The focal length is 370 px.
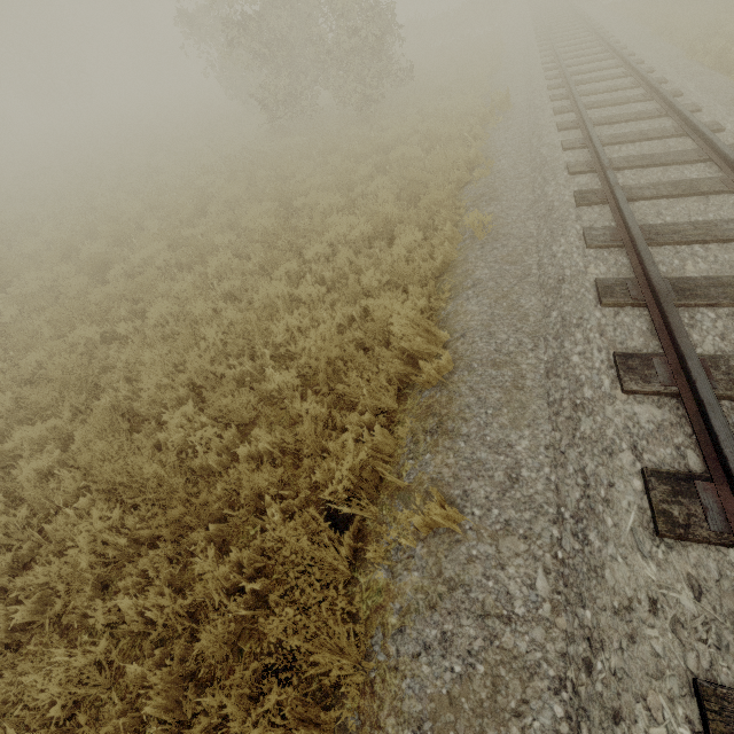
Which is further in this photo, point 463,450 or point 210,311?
point 210,311

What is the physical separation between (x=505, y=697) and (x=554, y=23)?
2611 cm

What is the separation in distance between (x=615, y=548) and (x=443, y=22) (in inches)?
1364

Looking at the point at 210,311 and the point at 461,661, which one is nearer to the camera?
the point at 461,661

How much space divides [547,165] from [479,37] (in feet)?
67.8

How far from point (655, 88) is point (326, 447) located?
34.3 ft

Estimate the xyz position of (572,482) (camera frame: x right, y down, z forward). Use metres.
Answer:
(1.60, 0.90, 2.85)

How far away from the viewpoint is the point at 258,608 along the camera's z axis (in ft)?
10.5

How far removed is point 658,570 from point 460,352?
98.9 inches

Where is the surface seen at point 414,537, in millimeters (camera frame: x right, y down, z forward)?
(387, 1385, 2984)

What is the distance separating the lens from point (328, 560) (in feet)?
10.1

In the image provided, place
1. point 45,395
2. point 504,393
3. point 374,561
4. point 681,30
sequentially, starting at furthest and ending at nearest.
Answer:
point 681,30 > point 45,395 > point 504,393 > point 374,561

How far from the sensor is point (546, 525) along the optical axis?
8.98ft

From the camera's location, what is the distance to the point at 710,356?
10.6 ft

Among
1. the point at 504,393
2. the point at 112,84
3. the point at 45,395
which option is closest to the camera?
the point at 504,393

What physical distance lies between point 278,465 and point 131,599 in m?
1.75

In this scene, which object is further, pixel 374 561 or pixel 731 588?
pixel 374 561

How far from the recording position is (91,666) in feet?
9.41

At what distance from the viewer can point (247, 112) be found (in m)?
17.8

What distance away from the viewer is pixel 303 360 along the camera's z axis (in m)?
4.62

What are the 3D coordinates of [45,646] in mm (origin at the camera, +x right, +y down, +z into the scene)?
(-2936, 2549, 3350)

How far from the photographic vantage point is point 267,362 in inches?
200

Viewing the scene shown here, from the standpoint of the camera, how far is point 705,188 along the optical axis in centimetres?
510
